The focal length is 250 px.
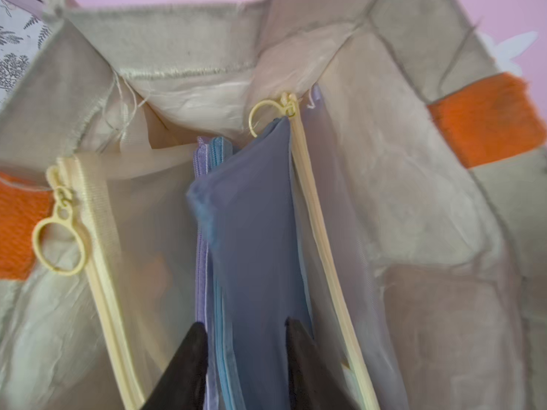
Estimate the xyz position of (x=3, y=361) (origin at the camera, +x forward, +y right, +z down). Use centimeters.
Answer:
(8.8, -10.7, 5.8)

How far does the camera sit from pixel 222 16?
8.1 cm

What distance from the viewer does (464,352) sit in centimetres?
16.3

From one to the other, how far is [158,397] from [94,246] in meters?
0.058

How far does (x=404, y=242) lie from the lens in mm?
200

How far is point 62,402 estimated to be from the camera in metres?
0.113

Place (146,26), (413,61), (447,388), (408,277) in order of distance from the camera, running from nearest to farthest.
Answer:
1. (146,26)
2. (413,61)
3. (447,388)
4. (408,277)

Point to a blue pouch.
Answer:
[255, 217]

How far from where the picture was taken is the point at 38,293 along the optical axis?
0.295 ft

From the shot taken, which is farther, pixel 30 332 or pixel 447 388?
pixel 447 388

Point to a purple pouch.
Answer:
(201,248)

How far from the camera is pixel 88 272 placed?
0.294 feet

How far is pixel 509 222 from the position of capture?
0.156 m

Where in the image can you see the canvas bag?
(413, 217)

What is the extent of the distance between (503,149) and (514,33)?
0.490 feet

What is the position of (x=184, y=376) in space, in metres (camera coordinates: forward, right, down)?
(0.067, -0.025, 0.044)

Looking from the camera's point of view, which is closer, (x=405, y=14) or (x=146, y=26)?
(x=146, y=26)

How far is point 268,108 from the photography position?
0.483ft

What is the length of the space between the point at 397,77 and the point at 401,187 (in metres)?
0.067

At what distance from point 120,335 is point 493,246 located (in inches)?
8.07
